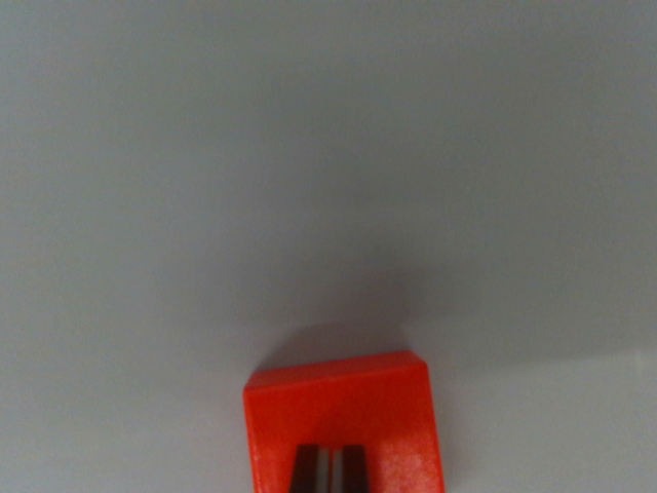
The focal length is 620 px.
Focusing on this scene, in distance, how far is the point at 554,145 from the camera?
17.1cm

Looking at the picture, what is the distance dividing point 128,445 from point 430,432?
0.258 ft

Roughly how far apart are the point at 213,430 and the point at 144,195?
6.5cm

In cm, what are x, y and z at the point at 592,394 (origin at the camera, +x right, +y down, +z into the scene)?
(7.1, 3.9, 17.3)

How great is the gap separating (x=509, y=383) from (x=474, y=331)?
1.7 centimetres

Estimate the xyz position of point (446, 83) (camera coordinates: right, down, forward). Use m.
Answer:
(0.030, -0.046, 0.169)

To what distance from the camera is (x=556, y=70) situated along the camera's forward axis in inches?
6.71

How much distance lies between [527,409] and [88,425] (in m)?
0.12

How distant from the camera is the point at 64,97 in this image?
16.4 centimetres

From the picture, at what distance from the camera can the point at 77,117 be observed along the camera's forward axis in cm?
16.4

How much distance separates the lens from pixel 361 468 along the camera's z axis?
132 mm

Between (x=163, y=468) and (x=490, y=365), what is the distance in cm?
9.1

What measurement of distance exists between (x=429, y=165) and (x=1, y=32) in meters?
0.12

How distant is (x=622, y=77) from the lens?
17.1 cm

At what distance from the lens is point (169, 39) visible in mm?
165

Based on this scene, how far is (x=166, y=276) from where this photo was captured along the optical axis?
16.6 centimetres

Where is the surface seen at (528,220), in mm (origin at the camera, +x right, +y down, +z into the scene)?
(53, -9, 171)

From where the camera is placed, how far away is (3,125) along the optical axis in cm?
16.3
